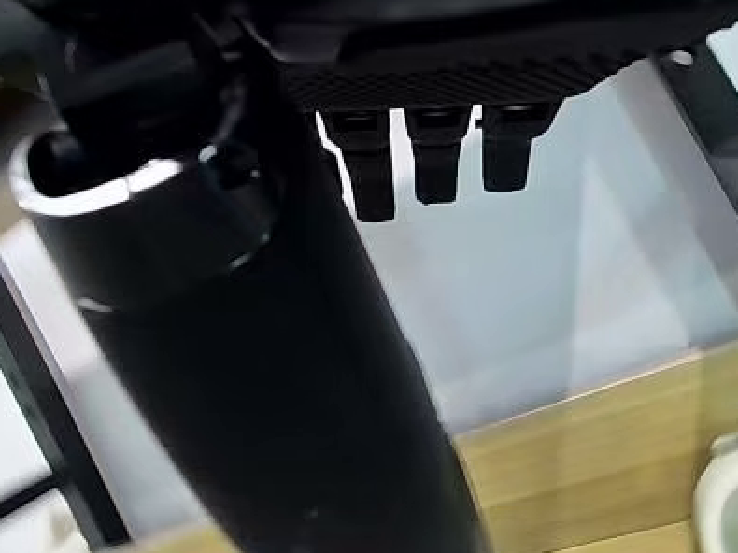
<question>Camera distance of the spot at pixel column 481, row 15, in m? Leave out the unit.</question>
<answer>0.053</answer>
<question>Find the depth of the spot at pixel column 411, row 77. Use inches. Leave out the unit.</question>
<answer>2.7</answer>
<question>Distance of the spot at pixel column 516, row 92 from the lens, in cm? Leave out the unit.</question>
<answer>7.4</answer>
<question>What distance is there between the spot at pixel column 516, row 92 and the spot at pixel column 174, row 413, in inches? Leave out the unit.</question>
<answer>2.4</answer>
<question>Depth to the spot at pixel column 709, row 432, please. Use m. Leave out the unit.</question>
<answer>0.273</answer>
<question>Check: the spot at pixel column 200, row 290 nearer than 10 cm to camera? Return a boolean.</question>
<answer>true</answer>
